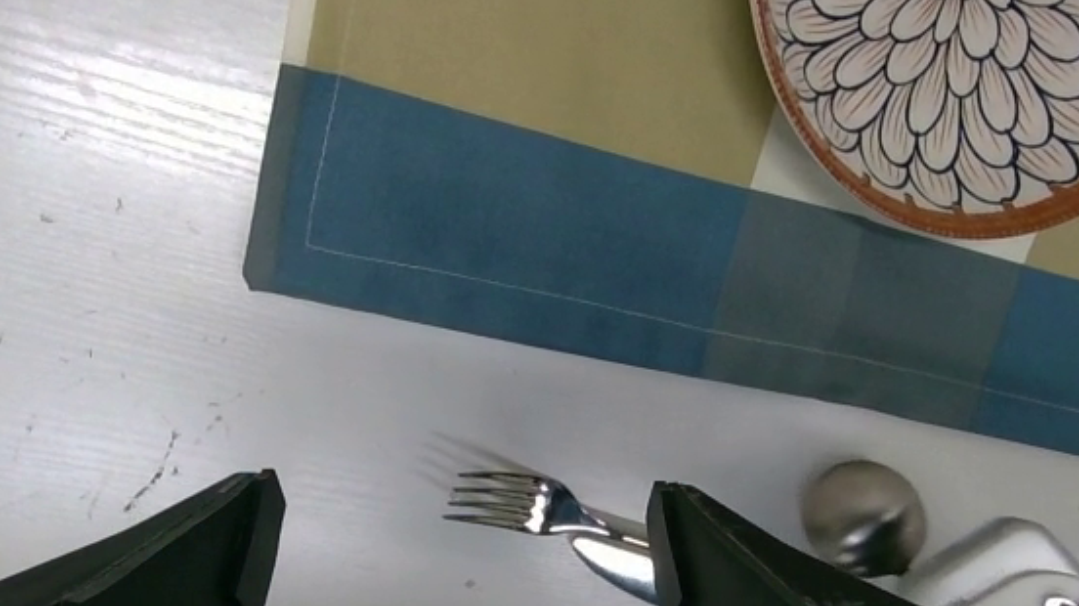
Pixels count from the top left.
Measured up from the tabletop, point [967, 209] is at 2.8cm.
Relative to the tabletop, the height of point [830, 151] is 3.1cm.
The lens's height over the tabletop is 30.5cm.
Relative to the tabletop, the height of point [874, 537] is 1.9cm.
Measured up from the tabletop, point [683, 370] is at 0.0cm.
